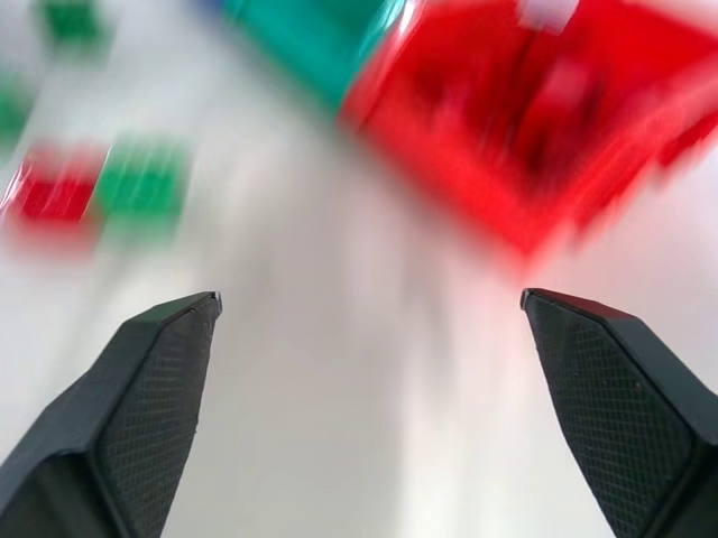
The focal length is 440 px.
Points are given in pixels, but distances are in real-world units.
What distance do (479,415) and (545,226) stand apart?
0.257 feet

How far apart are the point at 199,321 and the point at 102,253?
0.133 metres

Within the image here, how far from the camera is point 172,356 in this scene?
76 millimetres

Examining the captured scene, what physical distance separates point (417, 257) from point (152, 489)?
162 millimetres

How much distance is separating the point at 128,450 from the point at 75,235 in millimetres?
171

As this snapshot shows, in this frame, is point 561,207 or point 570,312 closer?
point 570,312

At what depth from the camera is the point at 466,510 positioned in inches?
5.72

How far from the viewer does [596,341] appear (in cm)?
7.5

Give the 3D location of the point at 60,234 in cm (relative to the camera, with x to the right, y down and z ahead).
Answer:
(-13.1, -1.5, 19.7)

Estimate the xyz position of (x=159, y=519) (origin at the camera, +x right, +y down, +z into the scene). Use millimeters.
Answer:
(-30, 40, 69)

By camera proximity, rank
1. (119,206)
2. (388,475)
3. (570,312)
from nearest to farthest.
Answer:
(570,312)
(388,475)
(119,206)

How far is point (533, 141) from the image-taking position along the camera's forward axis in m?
0.232

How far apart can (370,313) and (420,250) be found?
4.3 cm

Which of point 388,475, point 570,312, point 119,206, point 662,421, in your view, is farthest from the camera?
point 119,206

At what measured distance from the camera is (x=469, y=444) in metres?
0.159

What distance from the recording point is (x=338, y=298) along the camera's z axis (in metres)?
0.194

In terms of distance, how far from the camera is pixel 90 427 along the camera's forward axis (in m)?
0.056

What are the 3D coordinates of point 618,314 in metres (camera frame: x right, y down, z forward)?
(0.047, 0.008, 0.077)

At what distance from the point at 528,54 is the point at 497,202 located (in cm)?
12.9

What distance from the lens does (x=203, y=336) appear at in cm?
9.2

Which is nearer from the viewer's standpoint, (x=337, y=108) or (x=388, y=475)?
(x=388, y=475)

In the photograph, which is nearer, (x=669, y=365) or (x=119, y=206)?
(x=669, y=365)

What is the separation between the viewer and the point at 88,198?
0.610ft
